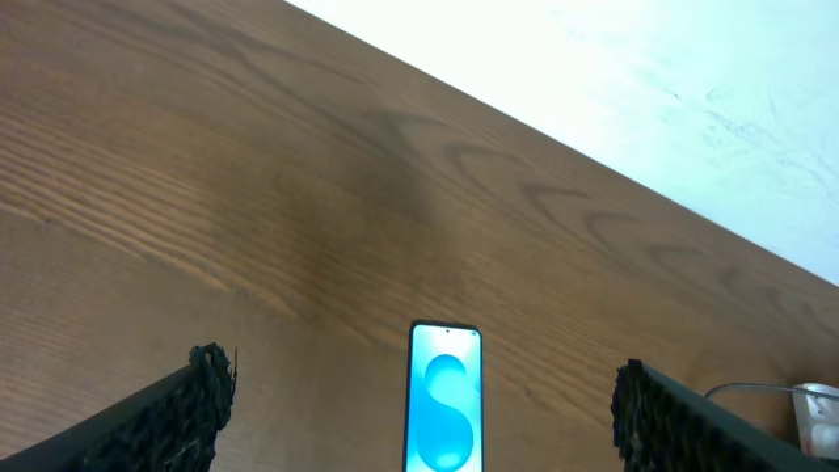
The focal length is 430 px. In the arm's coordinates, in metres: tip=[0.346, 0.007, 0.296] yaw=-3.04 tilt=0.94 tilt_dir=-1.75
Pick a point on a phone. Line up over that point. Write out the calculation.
Phone: pixel (443, 397)
Spot straight below the gripper: (289, 419)
Error right in the picture ≈ 0.136 m
Error up in the picture ≈ 0.022 m
Picture right, in the arm's axes = (cos(yaw), sin(yaw)) = (cos(-3.04), sin(-3.04)) = (-0.995, -0.101)
Picture up, in the arm's axes = (-sin(yaw), cos(yaw)) = (0.101, -0.995)
Move = error right × picture right + error up × picture up = 0.136 × (-0.995, -0.101) + 0.022 × (0.101, -0.995) = (-0.133, -0.036) m
New position = tip + move = (0.346, 0.007) + (-0.133, -0.036) = (0.213, -0.029) m
Length of the move = √((-0.133)² + (-0.036)²) = 0.138 m
Already lined up (within 0.02 m)? 0.138 ≥ 0.02, so no
